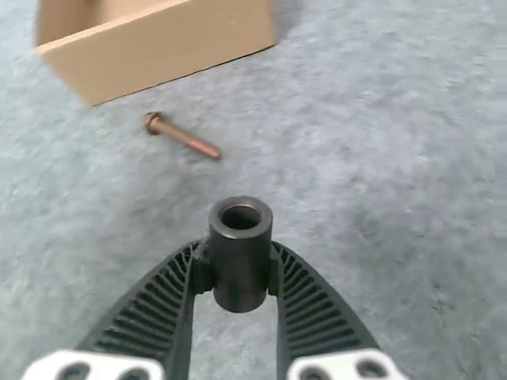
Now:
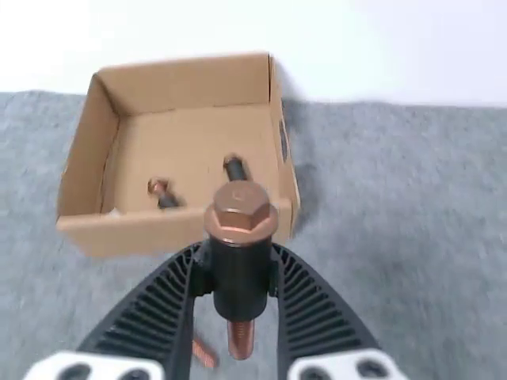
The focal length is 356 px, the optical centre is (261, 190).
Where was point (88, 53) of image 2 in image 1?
out of view
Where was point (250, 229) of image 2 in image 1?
moved
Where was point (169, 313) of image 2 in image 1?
on the gripper
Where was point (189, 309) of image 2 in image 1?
on the gripper
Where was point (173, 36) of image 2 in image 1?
out of view
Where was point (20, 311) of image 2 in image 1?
[32, 162]
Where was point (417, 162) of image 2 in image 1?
out of view
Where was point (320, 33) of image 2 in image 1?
out of view
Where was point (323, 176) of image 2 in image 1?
out of view
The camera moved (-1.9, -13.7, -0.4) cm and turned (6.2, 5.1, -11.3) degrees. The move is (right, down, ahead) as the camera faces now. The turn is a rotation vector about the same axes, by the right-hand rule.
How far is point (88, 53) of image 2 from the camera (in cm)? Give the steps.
Same point in image 1: out of view, so can't triangulate
Estimated depth ≈ 41.4 cm
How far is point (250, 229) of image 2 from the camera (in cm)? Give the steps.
Same point in image 1: it moved, so can't triangulate
Estimated depth ≈ 10.2 cm
